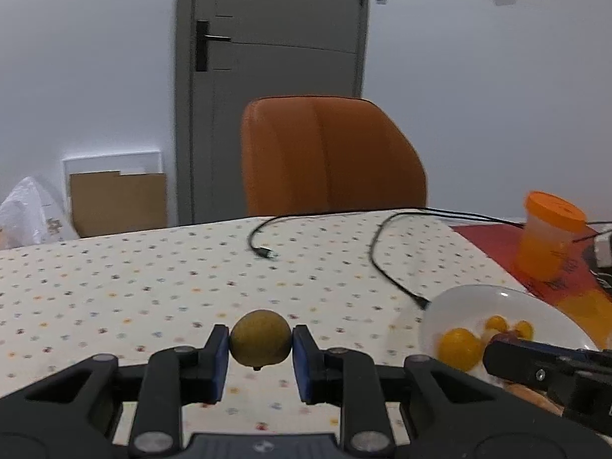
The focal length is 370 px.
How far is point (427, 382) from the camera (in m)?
0.082
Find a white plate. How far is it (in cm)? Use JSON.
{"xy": [466, 305], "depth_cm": 32.4}
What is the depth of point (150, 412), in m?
0.070
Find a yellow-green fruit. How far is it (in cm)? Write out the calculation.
Pixel: (262, 334)
Endpoints: (260, 310), (260, 367)
Span in pixels = 367 - 310 = 57 px
Real span ≈ 2.2 cm
Depth = focal length · real span / span in pixels = 370 · 2.2 / 57 = 14.3 cm
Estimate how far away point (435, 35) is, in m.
1.101
